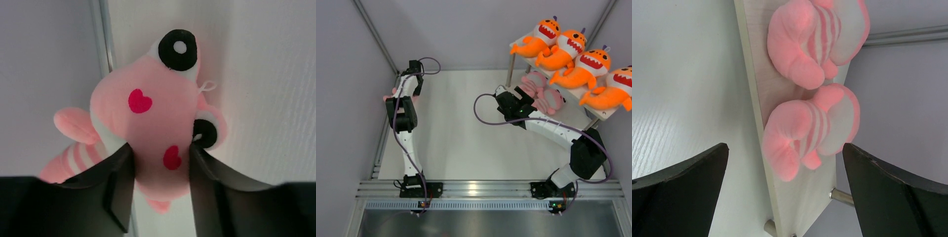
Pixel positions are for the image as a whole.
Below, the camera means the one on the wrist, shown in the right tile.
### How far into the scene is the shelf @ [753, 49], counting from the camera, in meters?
I'd say 0.236 m.

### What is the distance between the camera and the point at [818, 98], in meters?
Close to 0.260 m.

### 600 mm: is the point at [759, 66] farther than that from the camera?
No.

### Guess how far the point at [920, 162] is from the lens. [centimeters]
About 46.1 cm from the camera.

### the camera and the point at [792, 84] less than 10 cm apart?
No.

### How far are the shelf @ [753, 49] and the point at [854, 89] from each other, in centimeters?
The distance is about 44.5 cm.

